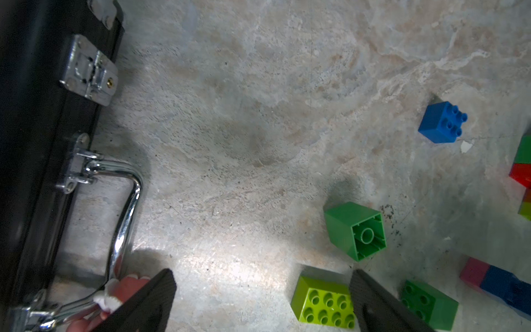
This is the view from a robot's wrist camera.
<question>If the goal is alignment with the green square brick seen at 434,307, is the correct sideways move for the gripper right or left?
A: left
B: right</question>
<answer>B</answer>
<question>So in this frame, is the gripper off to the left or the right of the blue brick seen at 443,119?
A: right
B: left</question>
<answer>B</answer>
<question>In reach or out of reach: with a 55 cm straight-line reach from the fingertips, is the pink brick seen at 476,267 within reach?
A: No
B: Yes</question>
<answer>B</answer>
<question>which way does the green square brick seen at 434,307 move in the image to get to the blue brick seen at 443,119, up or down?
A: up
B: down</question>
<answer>A</answer>
